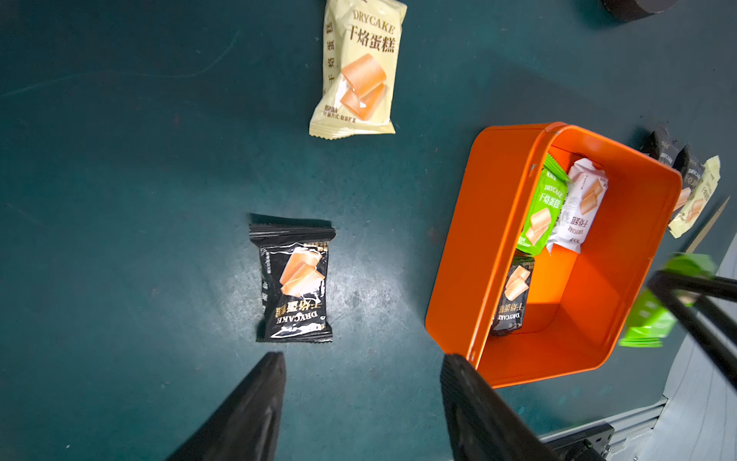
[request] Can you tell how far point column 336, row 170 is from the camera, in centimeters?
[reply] Roughly 17.0 cm.
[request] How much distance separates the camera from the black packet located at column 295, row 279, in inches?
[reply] Close to 6.4 in.
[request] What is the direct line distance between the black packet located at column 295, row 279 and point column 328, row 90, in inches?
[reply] 4.2 in
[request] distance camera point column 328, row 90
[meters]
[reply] Estimated at 0.144 m.
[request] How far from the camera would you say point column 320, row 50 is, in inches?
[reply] I'd estimate 5.9 in.
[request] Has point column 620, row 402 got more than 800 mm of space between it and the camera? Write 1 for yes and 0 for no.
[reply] 0
